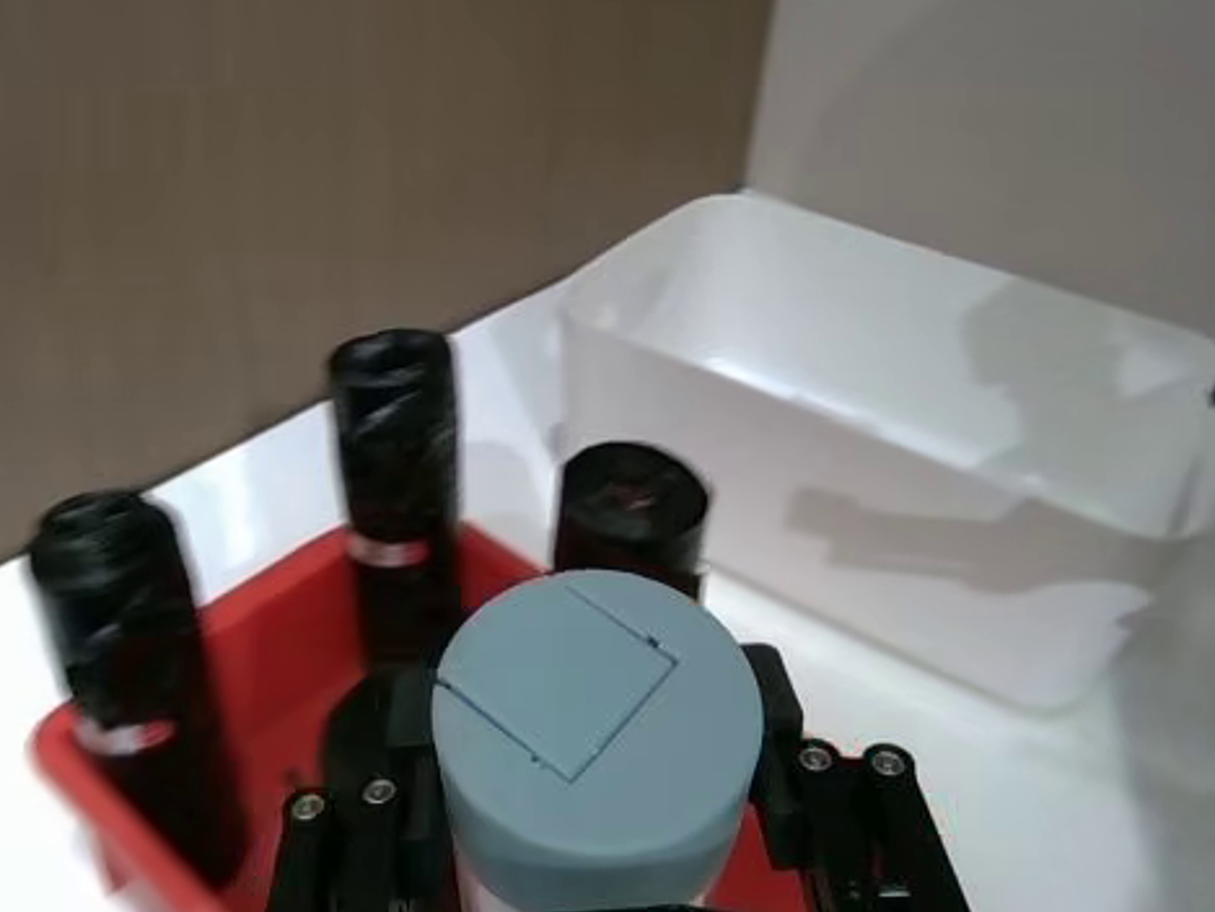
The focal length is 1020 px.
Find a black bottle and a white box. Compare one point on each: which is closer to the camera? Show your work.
Black bottle: pixel (115, 592), depth ~ 28.2 cm
White box: pixel (1029, 527), depth ~ 39.0 cm
Compare the depths: 28.2 < 39.0
Closer to the camera: black bottle
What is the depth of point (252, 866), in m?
0.369
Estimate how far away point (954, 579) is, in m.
0.424
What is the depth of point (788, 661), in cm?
46.3
